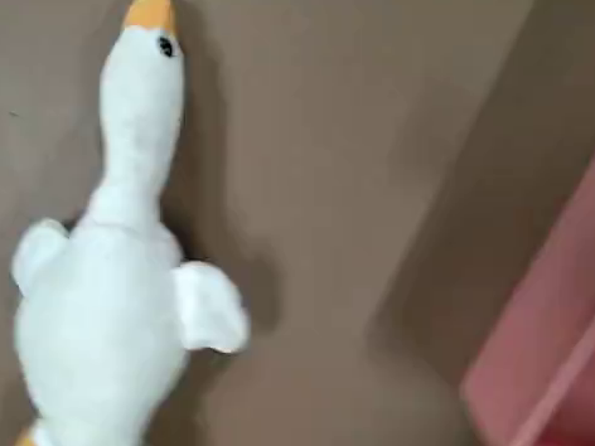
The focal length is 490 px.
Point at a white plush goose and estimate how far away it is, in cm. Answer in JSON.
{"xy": [106, 324], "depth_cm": 27.1}
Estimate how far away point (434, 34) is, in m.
0.306
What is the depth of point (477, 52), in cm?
30.8
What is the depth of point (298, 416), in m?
0.372
